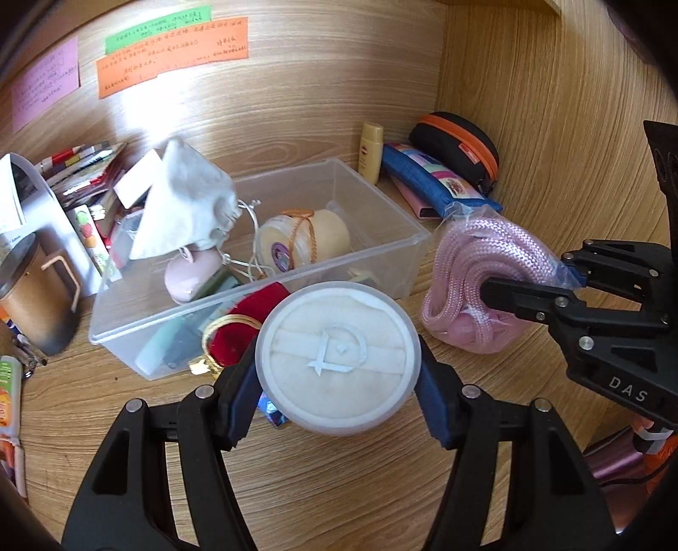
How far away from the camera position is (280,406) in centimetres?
8.2

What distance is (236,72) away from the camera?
240 mm

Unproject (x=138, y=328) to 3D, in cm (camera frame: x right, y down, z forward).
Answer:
(-12.1, 3.3, 12.0)

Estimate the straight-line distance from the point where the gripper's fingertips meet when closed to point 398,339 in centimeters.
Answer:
4.0

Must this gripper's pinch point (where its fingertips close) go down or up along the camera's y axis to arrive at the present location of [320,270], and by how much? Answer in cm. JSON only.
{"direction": "up", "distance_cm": 3.7}

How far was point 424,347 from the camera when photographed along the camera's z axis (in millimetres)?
101

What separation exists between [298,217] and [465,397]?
0.177 meters

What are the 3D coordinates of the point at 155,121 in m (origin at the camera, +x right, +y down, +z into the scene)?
(-0.239, -0.200, 0.232)

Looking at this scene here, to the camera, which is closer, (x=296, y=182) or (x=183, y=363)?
(x=183, y=363)

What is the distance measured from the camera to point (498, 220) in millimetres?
116

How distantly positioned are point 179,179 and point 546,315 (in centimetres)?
25.7

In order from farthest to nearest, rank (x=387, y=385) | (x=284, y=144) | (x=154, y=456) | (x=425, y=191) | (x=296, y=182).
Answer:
(x=284, y=144), (x=425, y=191), (x=296, y=182), (x=387, y=385), (x=154, y=456)

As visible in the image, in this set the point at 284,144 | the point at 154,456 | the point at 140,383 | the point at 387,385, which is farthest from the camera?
the point at 284,144

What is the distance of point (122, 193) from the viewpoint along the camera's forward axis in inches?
8.35

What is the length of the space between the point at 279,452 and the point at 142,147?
38.0 centimetres

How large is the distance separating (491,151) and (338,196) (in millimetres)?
224

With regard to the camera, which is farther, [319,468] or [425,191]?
[425,191]

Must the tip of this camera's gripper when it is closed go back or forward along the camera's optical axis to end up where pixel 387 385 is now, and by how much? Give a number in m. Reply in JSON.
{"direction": "back", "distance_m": 0.042}

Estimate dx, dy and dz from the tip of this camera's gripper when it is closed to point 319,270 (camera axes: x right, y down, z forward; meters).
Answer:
(-0.012, -0.037, 0.030)

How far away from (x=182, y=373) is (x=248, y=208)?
170 millimetres

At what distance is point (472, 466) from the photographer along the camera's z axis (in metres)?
0.045

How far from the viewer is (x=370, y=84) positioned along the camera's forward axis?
12.61 inches

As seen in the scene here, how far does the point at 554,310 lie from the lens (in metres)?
0.088

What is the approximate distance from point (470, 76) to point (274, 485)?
0.533m

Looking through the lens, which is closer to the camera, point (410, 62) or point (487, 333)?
point (487, 333)

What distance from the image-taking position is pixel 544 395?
0.536ft

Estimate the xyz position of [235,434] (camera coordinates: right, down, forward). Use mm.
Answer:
(-33, 51, 66)
